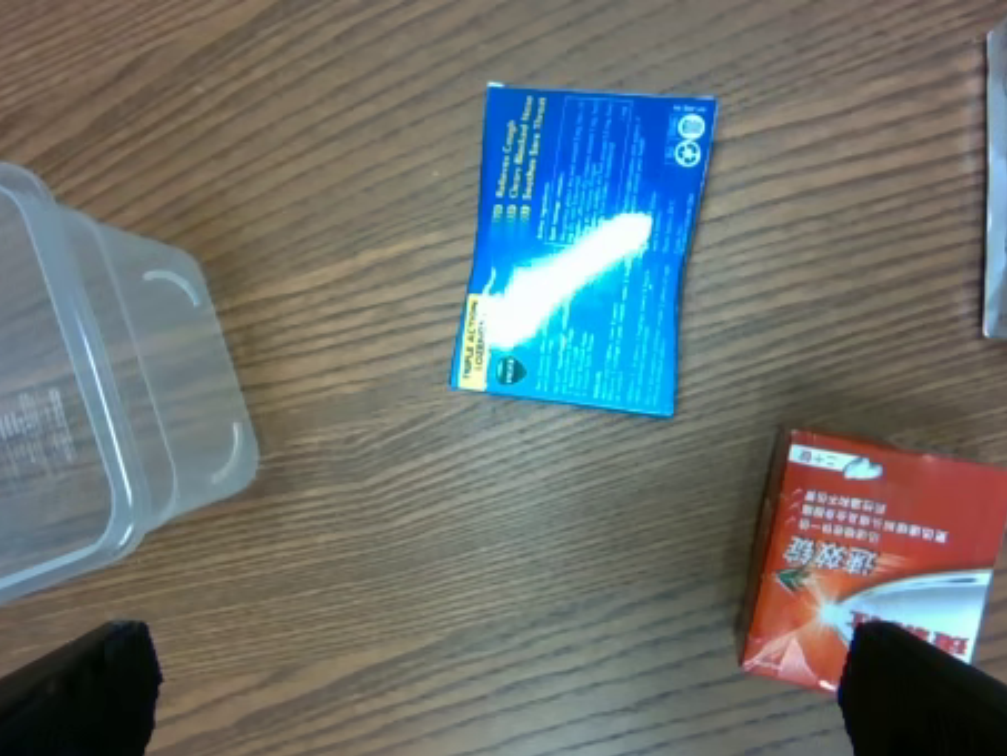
[request] Looking at the blue box seen at (592,156), how wide is it in centimeters?
[reply] 7.3 centimeters
[request] Okay, and how long is the blue box seen at (592,156) in centimeters?
[reply] 10.9 centimeters
[request] I want to know how far the container seen at (18,414) is from the camera. Give it in centimeters.
[reply] 34.4 centimeters
